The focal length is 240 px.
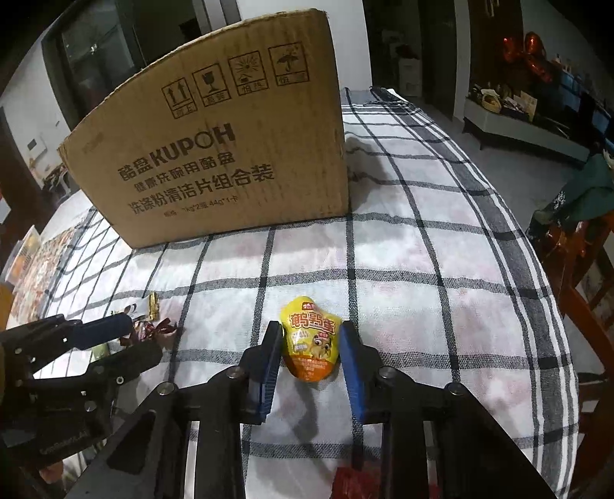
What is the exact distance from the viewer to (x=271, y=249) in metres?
0.176

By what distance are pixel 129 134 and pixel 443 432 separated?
0.221m

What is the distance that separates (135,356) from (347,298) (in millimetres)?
136

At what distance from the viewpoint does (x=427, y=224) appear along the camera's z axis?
0.543 feet

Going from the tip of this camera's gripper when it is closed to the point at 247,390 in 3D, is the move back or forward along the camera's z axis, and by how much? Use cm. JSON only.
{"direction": "back", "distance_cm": 5.8}

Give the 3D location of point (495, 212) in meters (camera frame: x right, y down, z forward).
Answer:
(0.164, -0.046, 0.159)

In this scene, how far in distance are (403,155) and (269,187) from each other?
6.42 inches

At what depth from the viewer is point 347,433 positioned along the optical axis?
9.7cm

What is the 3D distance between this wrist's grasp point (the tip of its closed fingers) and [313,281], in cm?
3.5

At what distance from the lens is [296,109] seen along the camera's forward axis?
0.109m

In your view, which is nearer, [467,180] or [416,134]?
[467,180]

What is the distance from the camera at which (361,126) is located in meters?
0.288

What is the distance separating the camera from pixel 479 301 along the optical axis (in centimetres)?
12.3

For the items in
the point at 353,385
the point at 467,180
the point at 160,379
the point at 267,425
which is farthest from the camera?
the point at 467,180

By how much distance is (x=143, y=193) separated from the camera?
148mm

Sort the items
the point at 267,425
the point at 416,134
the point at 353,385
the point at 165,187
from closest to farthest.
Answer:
the point at 353,385
the point at 267,425
the point at 165,187
the point at 416,134

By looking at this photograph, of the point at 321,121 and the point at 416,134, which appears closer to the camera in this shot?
the point at 321,121

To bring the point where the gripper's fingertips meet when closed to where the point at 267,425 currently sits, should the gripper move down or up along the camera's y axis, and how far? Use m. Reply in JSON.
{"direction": "down", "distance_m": 0.051}

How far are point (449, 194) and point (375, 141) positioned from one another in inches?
4.86

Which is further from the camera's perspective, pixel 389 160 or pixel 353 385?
pixel 389 160

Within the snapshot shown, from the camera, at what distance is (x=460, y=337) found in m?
0.114

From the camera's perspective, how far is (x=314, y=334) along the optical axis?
0.378 ft

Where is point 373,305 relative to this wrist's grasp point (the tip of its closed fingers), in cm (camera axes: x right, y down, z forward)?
(3.7, -1.2, 0.8)

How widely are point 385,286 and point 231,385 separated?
0.352 feet

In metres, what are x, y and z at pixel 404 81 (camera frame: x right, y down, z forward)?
(1.247, -2.434, 2.271)

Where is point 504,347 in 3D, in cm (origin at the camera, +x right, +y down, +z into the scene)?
(11.9, 5.1, 10.2)

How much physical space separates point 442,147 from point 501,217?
0.124 meters
